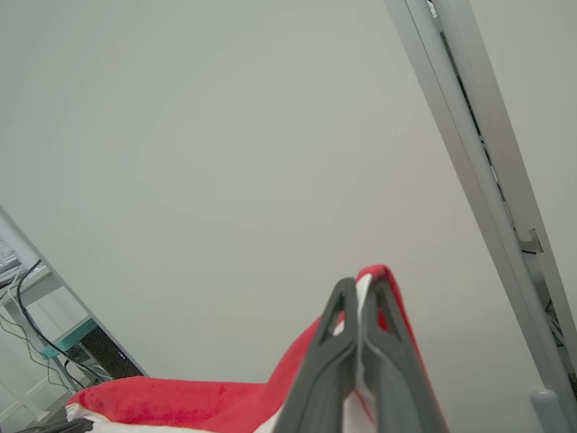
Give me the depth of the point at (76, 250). 882 mm.
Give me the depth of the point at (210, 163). 581 mm.
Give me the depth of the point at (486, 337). 471 mm.
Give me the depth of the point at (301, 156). 496 mm.
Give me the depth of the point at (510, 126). 347 mm.
